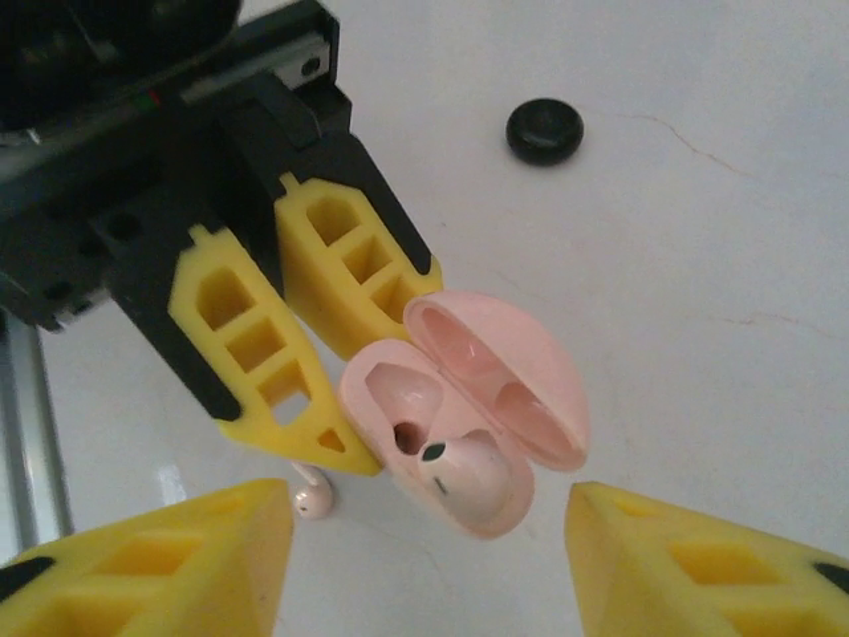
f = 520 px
**Question:** Is the earbud @ column 313, row 500 on the gripper's right or left side?
**Answer:** left

**Question:** How far do I shift left or right to line up with the lid? (Unit: m)
**Answer:** right 0.011

**Question:** How far to go forward till I'm level with the lid? (Unit: m) Just the number.
**Answer:** 0.016

**Question:** Is the earbud @ column 313, row 500 beyond where the jaws end up after a 0.2 meters advance along their pointing direction? Return a boolean.
**Answer:** False

